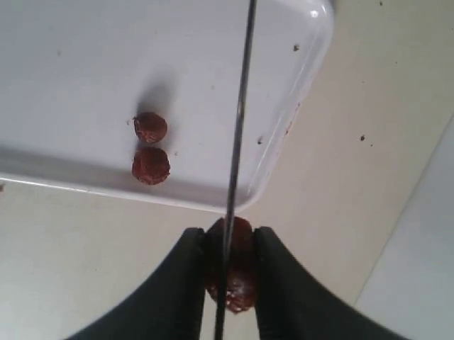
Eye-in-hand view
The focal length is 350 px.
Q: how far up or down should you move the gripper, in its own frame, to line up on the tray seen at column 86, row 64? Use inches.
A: up by 2.0
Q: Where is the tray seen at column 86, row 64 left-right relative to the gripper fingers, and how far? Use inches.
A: left by 3.6
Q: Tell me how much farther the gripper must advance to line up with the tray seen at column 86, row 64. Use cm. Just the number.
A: 13.5
